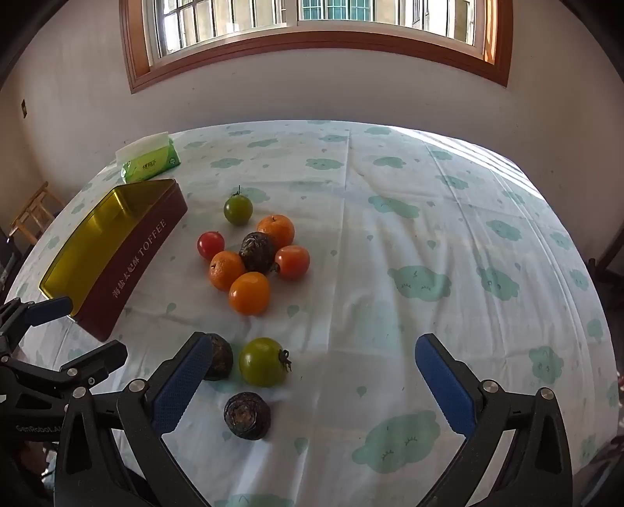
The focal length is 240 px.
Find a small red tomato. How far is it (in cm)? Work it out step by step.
Position in the image: (291, 259)
Endpoints: (275, 262), (309, 262)
Size in pixels = 309 - 275 = 34 px
Physical size ≈ 3.1 cm
Depth = focal length × physical size / size in pixels = 240 × 3.1 / 34 = 21.9 cm
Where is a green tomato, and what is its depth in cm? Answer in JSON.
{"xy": [263, 360], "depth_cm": 15.0}
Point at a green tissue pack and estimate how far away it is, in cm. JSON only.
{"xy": [150, 155], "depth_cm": 38.1}
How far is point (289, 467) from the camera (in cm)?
12.4
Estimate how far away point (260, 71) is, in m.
0.63
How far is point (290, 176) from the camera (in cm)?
36.1
